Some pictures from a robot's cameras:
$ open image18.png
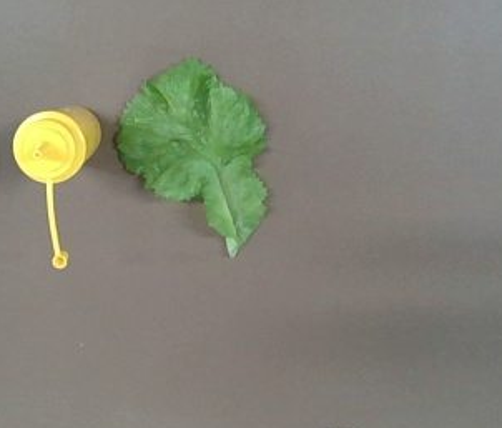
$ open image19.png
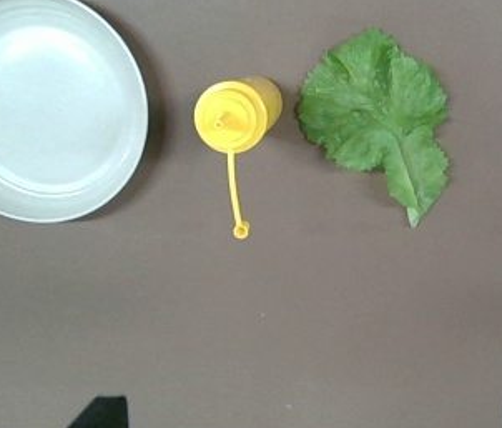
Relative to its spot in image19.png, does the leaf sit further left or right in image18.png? Left
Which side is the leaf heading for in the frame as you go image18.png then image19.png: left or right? Right
